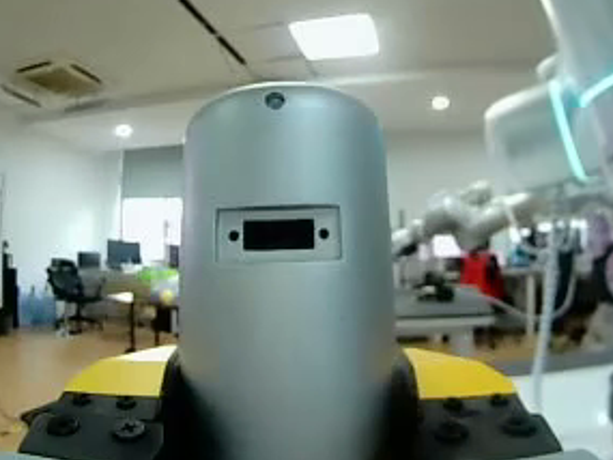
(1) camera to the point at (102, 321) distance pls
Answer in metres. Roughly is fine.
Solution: 4.80 metres
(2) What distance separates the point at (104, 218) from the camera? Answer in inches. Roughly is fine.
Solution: 230 inches
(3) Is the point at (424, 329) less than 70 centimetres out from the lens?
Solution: no
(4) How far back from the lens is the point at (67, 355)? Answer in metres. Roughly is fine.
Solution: 3.56 metres
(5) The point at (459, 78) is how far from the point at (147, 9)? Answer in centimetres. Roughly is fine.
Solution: 277 centimetres
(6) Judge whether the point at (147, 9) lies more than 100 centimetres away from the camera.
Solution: yes
